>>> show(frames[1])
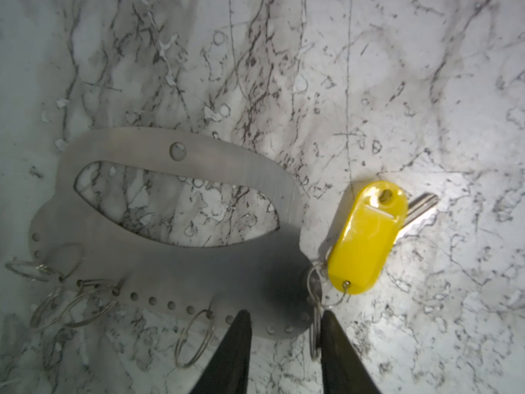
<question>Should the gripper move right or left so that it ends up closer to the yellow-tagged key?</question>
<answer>Right.</answer>
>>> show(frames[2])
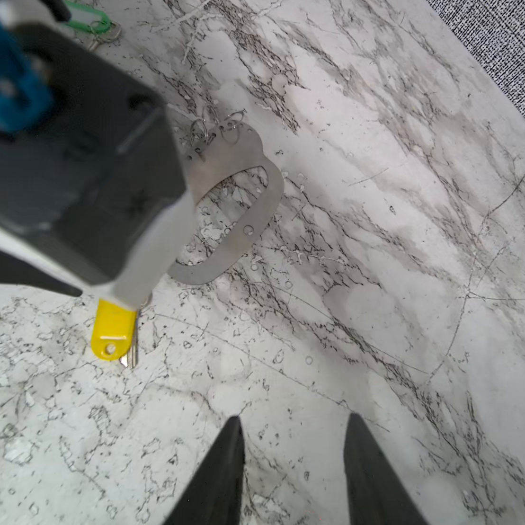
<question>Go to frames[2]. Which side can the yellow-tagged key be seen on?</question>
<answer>Left.</answer>
